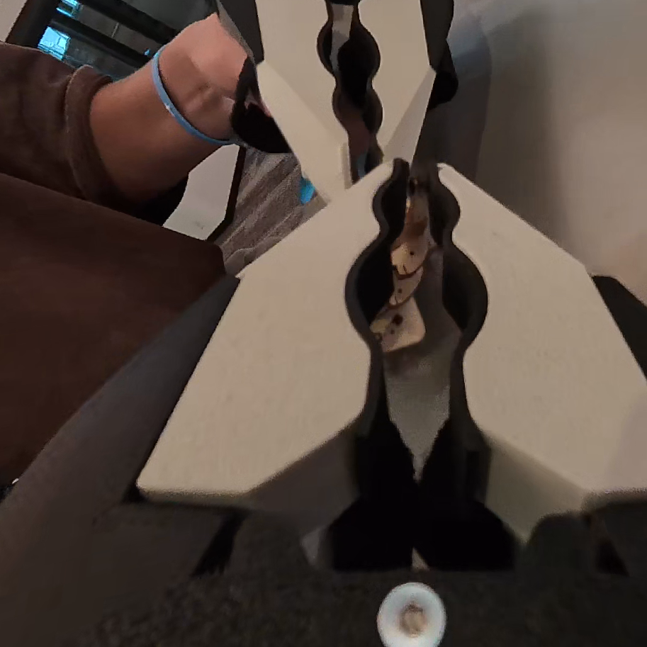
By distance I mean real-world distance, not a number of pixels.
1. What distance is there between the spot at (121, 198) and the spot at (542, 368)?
0.408 m
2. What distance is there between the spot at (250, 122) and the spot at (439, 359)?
0.125 m
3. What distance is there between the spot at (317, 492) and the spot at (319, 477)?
0.002 m
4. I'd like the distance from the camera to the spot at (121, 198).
0.434 m
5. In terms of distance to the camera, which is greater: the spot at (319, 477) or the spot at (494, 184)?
the spot at (494, 184)
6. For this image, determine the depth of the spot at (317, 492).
0.074 m
